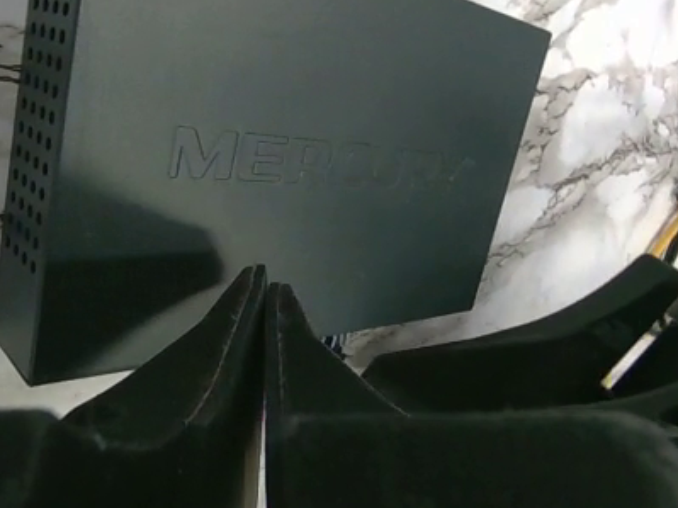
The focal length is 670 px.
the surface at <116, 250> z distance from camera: 5.2 inches
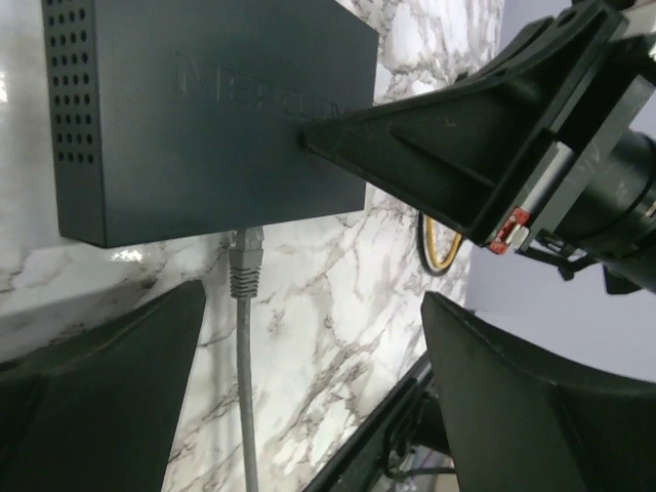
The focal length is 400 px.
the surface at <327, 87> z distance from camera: 7.3 inches
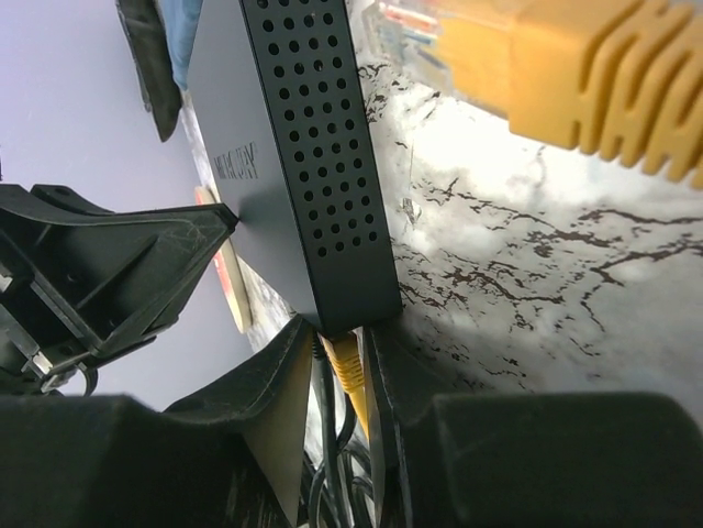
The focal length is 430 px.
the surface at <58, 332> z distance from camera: 8.0 inches
